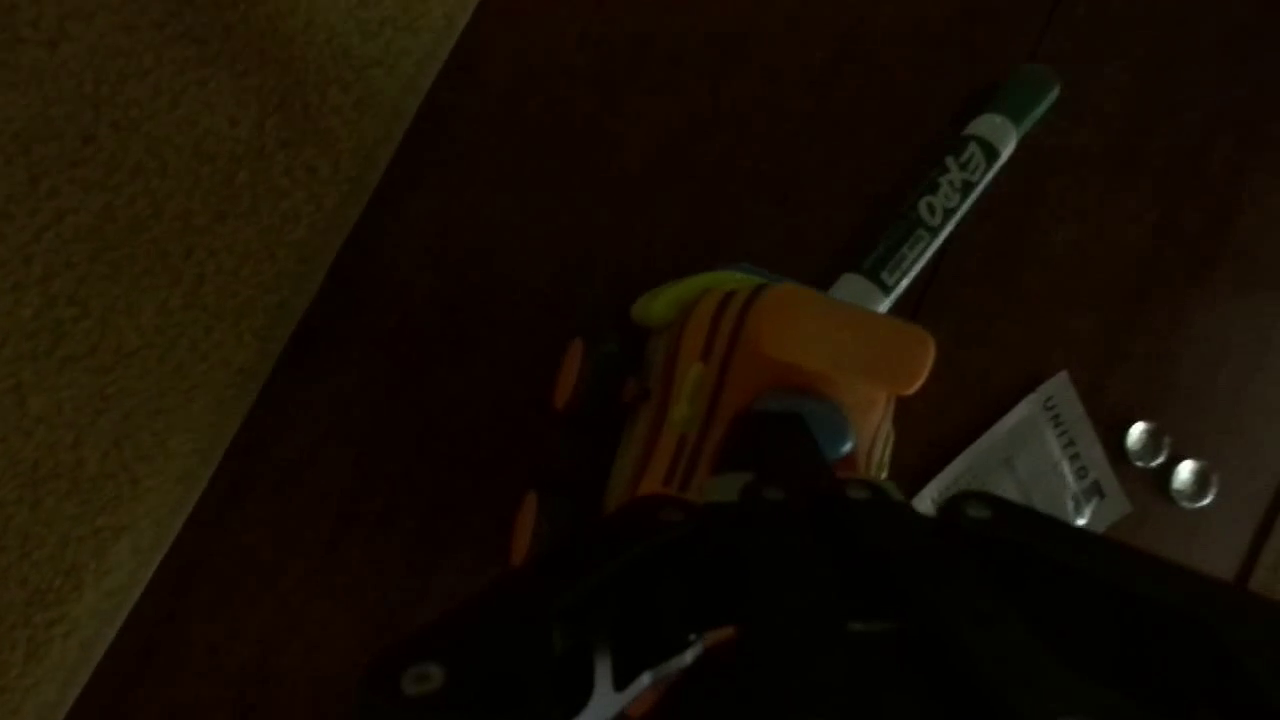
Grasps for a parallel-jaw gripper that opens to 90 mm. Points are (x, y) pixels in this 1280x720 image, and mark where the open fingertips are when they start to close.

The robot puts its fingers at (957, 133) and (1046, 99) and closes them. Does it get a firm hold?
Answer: No

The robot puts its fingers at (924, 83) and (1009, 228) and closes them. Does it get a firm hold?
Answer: Yes

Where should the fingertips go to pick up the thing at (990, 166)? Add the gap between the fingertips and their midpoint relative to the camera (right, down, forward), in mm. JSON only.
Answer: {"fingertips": [[915, 120], [991, 226]], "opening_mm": 46, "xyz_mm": [103, -64, 245]}

